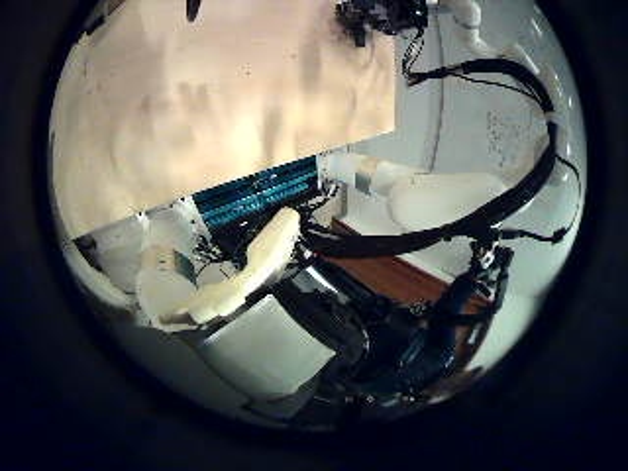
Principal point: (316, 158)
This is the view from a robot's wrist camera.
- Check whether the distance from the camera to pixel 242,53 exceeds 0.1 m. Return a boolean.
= true
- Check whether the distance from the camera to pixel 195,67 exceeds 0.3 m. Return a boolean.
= false
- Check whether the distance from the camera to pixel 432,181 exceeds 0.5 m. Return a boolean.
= false
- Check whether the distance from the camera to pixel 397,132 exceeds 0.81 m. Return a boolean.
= true
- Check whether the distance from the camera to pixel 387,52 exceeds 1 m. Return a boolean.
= false
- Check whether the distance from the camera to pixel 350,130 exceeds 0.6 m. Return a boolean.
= false
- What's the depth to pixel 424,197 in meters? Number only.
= 0.223
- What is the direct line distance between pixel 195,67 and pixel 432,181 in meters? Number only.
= 0.440
